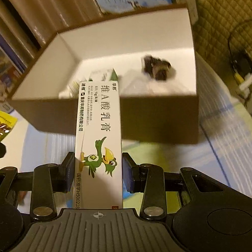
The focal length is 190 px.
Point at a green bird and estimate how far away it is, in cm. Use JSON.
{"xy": [93, 158], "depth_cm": 13.2}
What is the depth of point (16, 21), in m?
1.35
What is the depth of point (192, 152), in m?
0.26
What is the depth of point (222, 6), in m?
0.49
